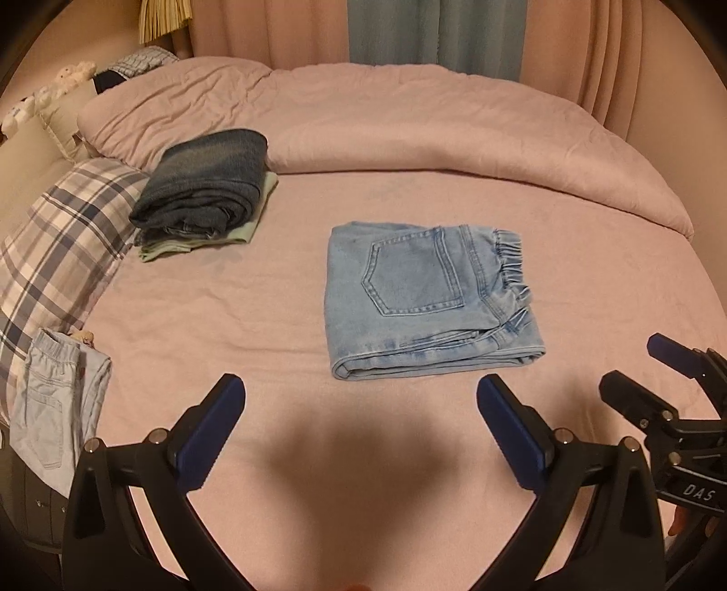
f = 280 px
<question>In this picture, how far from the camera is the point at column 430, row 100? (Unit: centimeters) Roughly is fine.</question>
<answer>58 centimeters.</answer>
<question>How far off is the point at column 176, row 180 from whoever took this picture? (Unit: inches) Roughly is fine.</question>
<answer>13 inches.</answer>
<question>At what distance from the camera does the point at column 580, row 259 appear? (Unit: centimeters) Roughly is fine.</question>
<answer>34 centimeters.</answer>
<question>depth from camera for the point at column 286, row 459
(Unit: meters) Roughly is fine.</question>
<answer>0.21 meters.</answer>
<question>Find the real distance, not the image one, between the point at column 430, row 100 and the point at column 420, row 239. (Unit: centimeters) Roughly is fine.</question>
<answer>53 centimeters.</answer>
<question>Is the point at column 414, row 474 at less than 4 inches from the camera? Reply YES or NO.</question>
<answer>NO.</answer>
